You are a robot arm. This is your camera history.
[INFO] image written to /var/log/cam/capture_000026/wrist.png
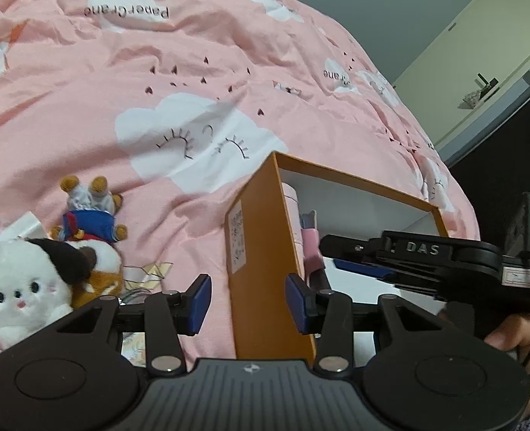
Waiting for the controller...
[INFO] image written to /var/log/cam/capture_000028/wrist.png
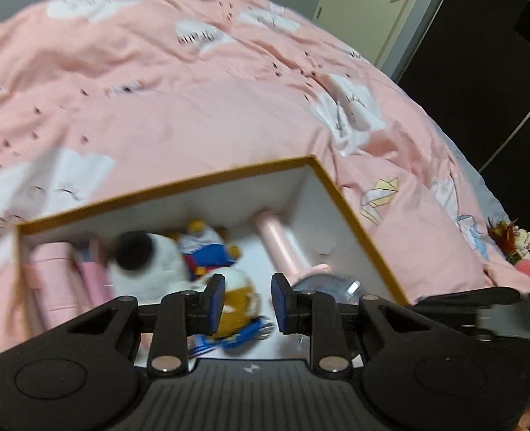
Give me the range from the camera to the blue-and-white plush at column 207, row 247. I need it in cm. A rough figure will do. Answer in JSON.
{"estimate_cm": 28}
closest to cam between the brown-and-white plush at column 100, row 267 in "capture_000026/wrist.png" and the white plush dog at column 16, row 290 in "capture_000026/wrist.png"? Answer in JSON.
{"estimate": "white plush dog"}
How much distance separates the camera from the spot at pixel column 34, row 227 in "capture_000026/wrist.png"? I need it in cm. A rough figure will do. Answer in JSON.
{"estimate_cm": 20}
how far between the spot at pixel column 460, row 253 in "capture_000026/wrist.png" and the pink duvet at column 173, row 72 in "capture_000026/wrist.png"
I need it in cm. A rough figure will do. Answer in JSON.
{"estimate_cm": 45}
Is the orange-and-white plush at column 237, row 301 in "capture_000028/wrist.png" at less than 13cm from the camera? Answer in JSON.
{"estimate": false}
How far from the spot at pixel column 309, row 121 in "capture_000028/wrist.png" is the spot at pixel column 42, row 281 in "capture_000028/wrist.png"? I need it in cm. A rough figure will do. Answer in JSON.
{"estimate_cm": 39}
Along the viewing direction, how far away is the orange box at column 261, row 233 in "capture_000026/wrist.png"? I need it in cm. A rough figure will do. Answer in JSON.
{"estimate_cm": 25}
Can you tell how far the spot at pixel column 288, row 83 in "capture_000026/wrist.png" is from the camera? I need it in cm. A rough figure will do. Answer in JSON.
{"estimate_cm": 57}
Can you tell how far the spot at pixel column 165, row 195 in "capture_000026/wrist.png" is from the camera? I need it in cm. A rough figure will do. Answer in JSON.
{"estimate_cm": 30}
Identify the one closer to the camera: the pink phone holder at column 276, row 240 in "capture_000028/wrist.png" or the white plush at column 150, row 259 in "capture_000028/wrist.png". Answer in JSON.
{"estimate": "white plush"}
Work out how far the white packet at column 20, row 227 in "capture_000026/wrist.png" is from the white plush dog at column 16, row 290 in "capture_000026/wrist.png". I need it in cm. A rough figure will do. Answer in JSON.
{"estimate_cm": 11}
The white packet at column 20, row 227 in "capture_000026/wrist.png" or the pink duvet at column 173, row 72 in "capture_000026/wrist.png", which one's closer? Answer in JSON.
{"estimate": "white packet"}
